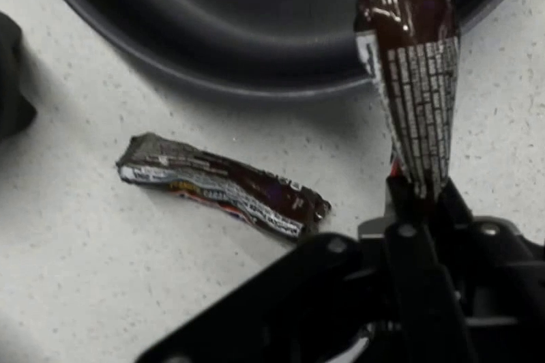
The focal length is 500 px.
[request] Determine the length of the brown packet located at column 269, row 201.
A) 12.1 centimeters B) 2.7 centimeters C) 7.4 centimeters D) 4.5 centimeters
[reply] A
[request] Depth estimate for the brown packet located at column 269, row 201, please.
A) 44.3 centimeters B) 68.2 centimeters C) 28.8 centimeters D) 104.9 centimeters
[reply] C
